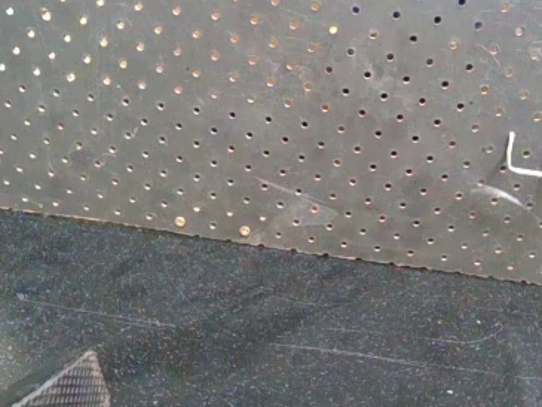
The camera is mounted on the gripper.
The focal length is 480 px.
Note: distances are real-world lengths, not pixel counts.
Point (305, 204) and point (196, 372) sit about 6 inches from each other.
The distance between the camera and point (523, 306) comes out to 13 inches.
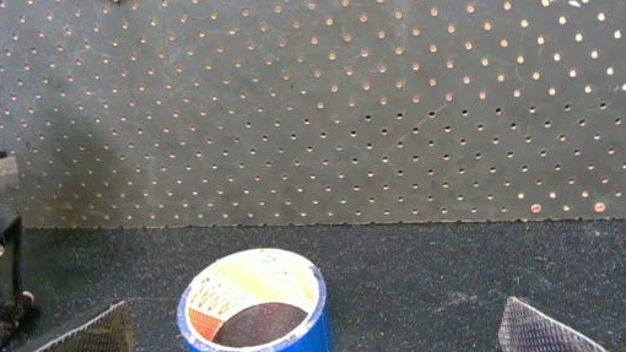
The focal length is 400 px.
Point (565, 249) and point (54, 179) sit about 19 inches from each other.
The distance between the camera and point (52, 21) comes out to 13 inches.
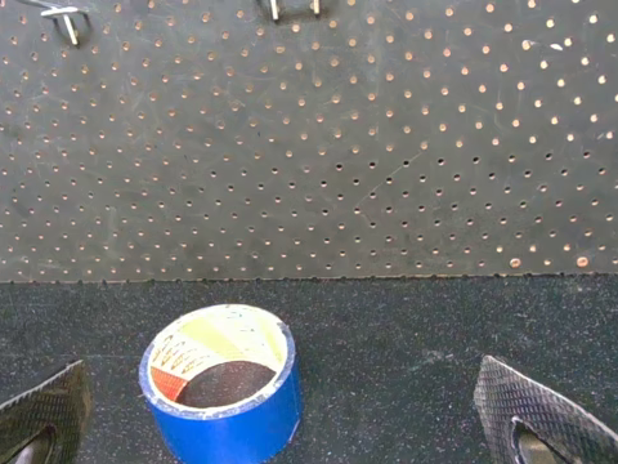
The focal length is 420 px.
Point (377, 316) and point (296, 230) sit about 4 inches from each other.
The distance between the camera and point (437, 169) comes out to 13 inches.
